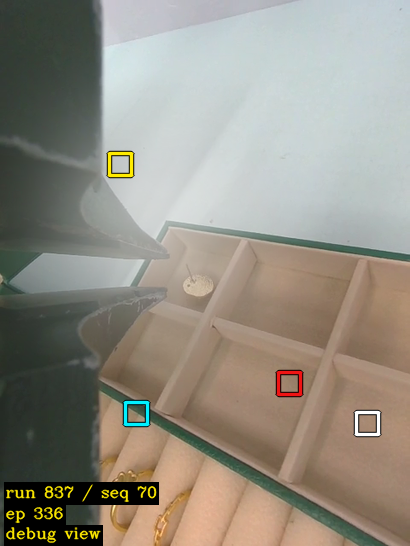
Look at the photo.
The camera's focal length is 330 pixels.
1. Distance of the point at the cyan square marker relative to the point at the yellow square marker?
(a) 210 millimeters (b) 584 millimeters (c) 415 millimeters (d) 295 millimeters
a
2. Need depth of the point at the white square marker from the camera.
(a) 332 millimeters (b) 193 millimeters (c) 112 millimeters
c
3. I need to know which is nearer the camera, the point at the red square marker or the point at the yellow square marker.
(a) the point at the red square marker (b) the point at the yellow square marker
a
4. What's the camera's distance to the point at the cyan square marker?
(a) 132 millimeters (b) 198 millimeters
a
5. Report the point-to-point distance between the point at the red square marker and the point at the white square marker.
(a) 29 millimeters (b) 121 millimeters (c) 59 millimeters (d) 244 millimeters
a
